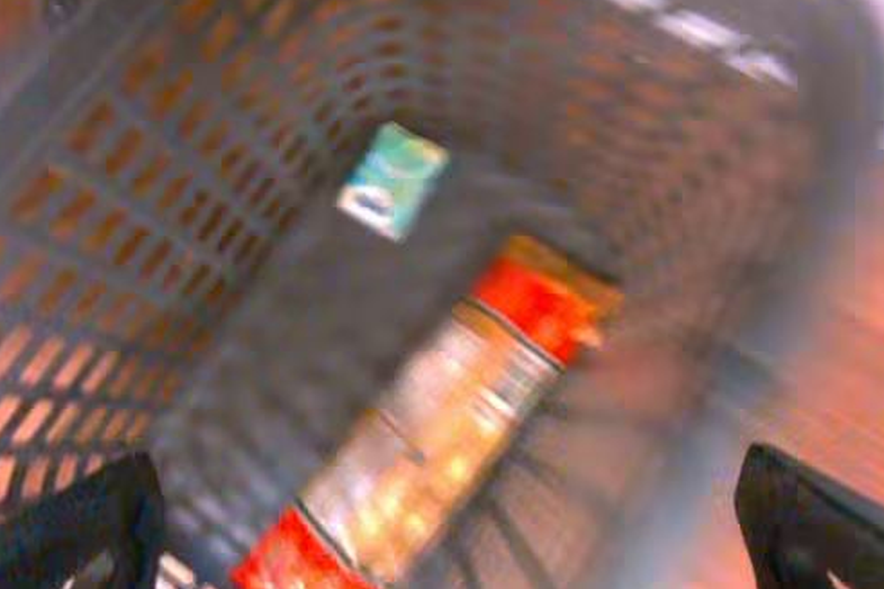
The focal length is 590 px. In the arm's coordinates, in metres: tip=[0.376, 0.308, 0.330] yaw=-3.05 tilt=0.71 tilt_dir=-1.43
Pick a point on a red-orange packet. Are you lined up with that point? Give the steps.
Red-orange packet: pixel (452, 418)
Where the gripper would land if it went straight down: (468, 438)
Error right in the image ≈ -0.010 m
Error up in the image ≈ 0.012 m
Image right, in the arm's axes = (cos(yaw), sin(yaw)) = (cos(-3.05), sin(-3.05)) = (-0.996, -0.091)
Image up, in the arm's axes = (-sin(yaw), cos(yaw)) = (0.091, -0.996)
Move = error right × image right + error up × image up = -0.010 × (-0.996, -0.091) + 0.012 × (0.091, -0.996) = (0.011, -0.011) m
Goal = tip + move = (0.376, 0.308) + (0.011, -0.011) = (0.387, 0.297) m
Distance to move = √(0.011² + (-0.011)²) = 0.016 m
Lined up (within 0.02 m)? 0.016 < 0.02, so yes
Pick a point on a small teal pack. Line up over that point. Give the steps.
Small teal pack: pixel (395, 182)
Where the gripper would land if it went straight down: (468, 438)
Error right in the image ≈ -0.054 m
Error up in the image ≈ 0.177 m
Image right, in the arm's axes = (cos(yaw), sin(yaw)) = (cos(-3.05), sin(-3.05)) = (-0.996, -0.091)
Image up, in the arm's axes = (-sin(yaw), cos(yaw)) = (0.091, -0.996)
Move = error right × image right + error up × image up = -0.054 × (-0.996, -0.091) + 0.177 × (0.091, -0.996) = (0.070, -0.171) m
Goal = tip + move = (0.376, 0.308) + (0.070, -0.171) = (0.446, 0.137) m
Distance to move = √(0.070² + (-0.171)²) = 0.185 m
Already lined up (within 0.02 m)? 0.185 ≥ 0.02, so no
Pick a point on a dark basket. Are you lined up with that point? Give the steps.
Dark basket: pixel (92, 272)
Where the gripper would land if it went straight down: (468, 438)
Error right in the image ≈ -0.190 m
Error up in the image ≈ 0.080 m
Image right, in the arm's axes = (cos(yaw), sin(yaw)) = (cos(-3.05), sin(-3.05)) = (-0.996, -0.091)
Image up, in the arm's axes = (-sin(yaw), cos(yaw)) = (0.091, -0.996)
Move = error right × image right + error up × image up = -0.190 × (-0.996, -0.091) + 0.080 × (0.091, -0.996) = (0.197, -0.062) m
Goal = tip + move = (0.376, 0.308) + (0.197, -0.062) = (0.573, 0.246) m
Distance to move = √(0.197² + (-0.062)²) = 0.207 m
Lined up (within 0.02 m)? 0.207 ≥ 0.02, so no
